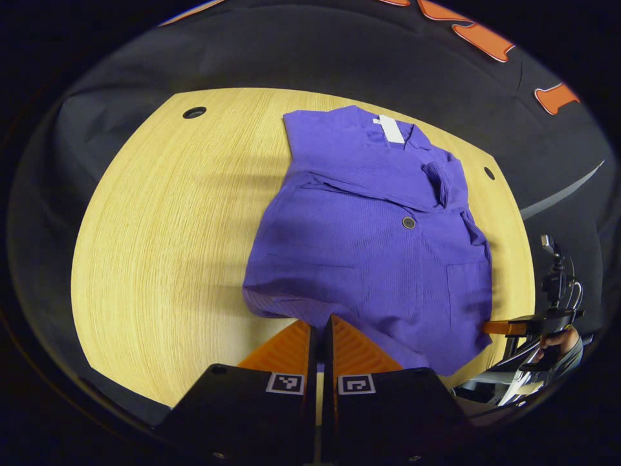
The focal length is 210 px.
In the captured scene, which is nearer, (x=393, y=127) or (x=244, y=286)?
(x=244, y=286)

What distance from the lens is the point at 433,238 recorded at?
300 millimetres

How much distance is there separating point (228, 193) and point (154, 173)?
0.168 m

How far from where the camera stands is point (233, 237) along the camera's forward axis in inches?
10.21

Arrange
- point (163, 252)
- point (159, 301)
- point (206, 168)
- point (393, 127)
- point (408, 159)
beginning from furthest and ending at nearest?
point (393, 127) > point (408, 159) > point (206, 168) > point (163, 252) > point (159, 301)

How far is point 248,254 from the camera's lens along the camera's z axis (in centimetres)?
25.4

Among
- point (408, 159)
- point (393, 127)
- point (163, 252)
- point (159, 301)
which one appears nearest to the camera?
point (159, 301)

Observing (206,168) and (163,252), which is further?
(206,168)

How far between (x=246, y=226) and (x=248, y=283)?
86mm

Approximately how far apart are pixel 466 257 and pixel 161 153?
0.617m

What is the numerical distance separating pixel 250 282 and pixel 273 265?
3.8cm

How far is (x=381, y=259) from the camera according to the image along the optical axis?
0.273 metres

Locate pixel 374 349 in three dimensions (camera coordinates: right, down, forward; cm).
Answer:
(3.4, 7.2, 9.2)

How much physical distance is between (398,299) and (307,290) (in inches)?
4.99

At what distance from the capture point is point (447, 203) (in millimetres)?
311

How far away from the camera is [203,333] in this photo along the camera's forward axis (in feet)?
0.665

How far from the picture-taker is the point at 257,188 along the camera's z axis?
11.62 inches

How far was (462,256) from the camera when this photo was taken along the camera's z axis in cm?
29.7

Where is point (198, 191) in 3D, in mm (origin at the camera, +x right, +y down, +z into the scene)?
(-171, -72, 278)

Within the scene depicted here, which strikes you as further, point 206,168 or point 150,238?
point 206,168

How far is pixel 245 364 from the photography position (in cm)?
7.9

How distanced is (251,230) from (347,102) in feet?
1.529

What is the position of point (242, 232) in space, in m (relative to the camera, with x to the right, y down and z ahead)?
(-0.090, -0.002, 0.264)
